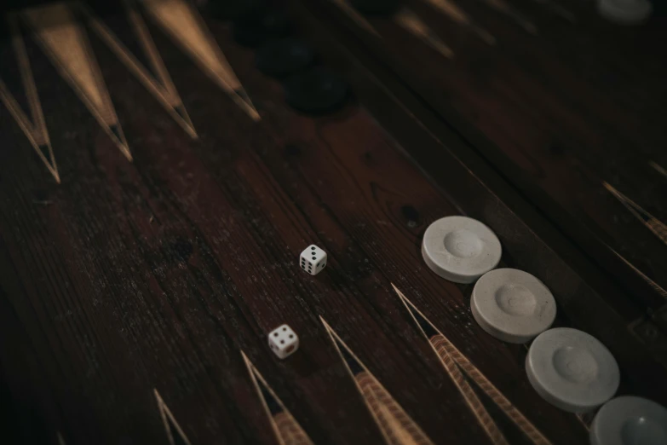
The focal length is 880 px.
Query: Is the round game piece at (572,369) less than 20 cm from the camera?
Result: No
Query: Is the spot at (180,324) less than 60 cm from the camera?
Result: Yes
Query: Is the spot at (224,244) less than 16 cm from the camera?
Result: No
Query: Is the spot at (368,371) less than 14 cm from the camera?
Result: No
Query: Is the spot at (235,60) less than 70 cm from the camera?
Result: Yes
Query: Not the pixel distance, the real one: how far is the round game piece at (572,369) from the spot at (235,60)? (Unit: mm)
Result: Best guess: 201 mm.
